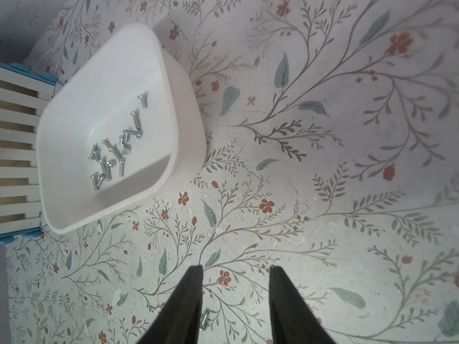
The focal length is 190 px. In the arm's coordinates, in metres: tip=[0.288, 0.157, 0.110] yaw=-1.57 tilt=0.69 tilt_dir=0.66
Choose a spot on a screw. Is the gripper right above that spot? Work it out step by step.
Screw: at (142, 97)
Where the gripper would land: (283, 232)
Gap right in the picture: about -0.186 m
Gap up in the picture: about 0.151 m
Picture right, in the arm's axes = (cos(yaw), sin(yaw)) = (cos(-1.57), sin(-1.57)) = (0.001, -1.000)
Picture up, in the arm's axes = (-sin(yaw), cos(yaw)) = (1.000, 0.001)
Move = gap right * picture right + gap up * picture up = -0.186 * (0.001, -1.000) + 0.151 * (1.000, 0.001) = (0.151, 0.186) m
New position = tip + move = (0.288, 0.157) + (0.151, 0.186) = (0.439, 0.343) m
Distance to move = sqrt(0.151^2 + 0.186^2) = 0.240 m
Lined up (within 0.02 m)? 0.240 >= 0.02, so no
